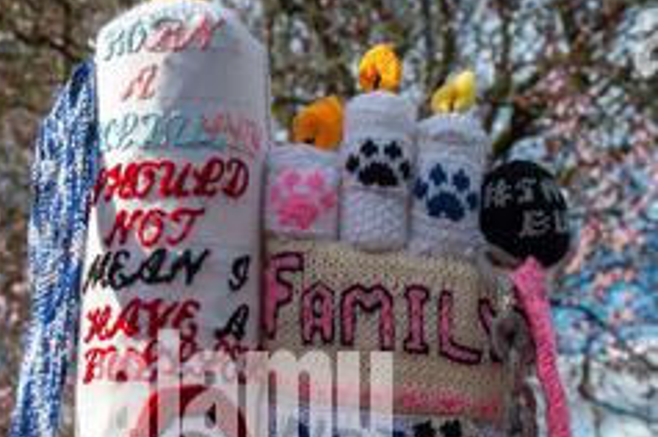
Measured end to end, the knitted candle seen at x=377, y=159 is approximately 4.5 in.
In reality, the knitted candle seen at x=377, y=159 is 1.5 in wide.
The direct distance between the knitted candle seen at x=377, y=159 and the knitted cylinder seen at x=170, y=319 works out to 5.8 in.
